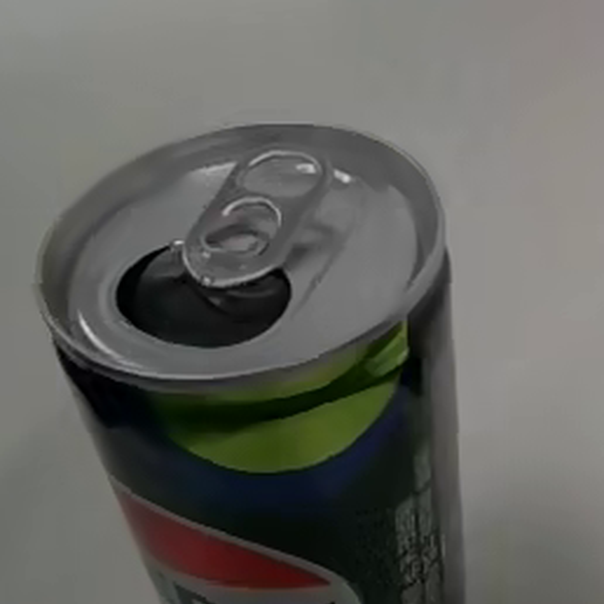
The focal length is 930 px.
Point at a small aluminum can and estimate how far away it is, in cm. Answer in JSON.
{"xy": [270, 373], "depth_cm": 9.7}
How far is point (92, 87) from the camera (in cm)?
38.2
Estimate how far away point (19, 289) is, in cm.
27.8
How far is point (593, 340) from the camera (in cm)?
23.2
